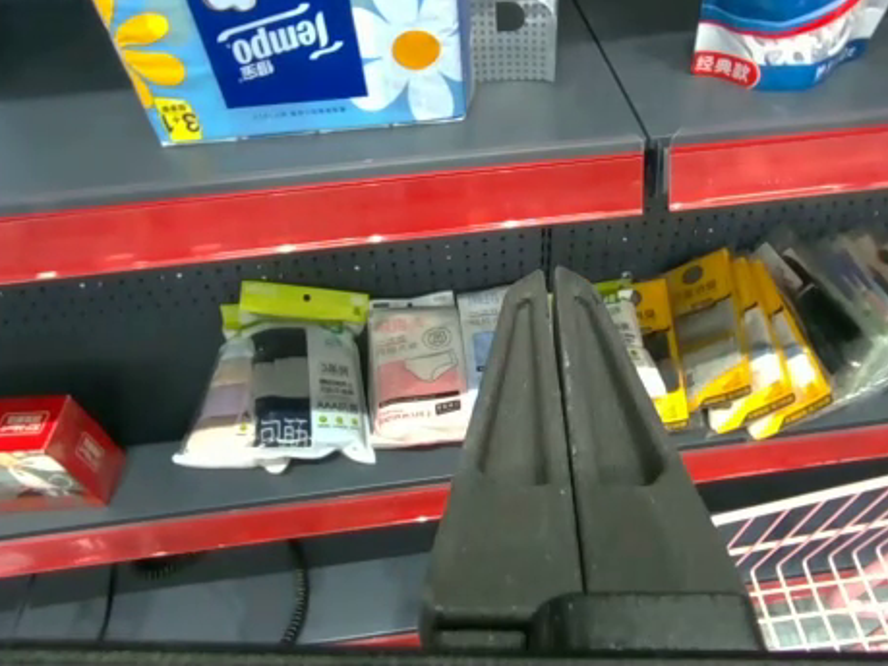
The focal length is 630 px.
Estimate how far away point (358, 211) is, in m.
0.399
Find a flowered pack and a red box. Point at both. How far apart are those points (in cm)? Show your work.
Flowered pack: pixel (262, 49), depth ≈ 37.5 cm
Red box: pixel (18, 454), depth ≈ 61.0 cm
Difference in the image plane ≈ 43.9 cm
Depth difference = 61.0 - 37.5 = 23.5 cm
Total distance = sqrt(difference in the image plane^2 + depth difference^2) = sqrt(43.9^2 + 23.5^2) = 49.8 cm
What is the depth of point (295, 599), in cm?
95.9
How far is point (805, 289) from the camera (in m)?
0.849
